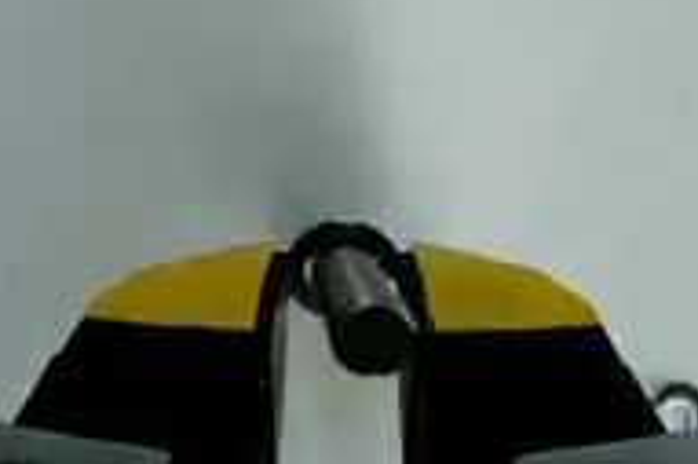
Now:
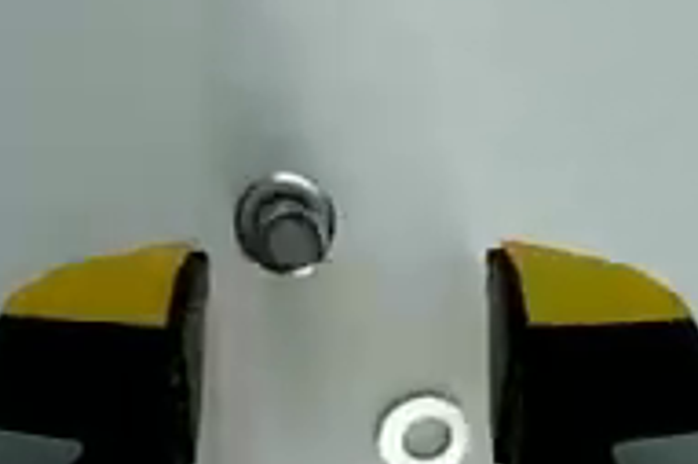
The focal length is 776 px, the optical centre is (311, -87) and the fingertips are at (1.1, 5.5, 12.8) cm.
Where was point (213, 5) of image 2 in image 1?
[269, 5]
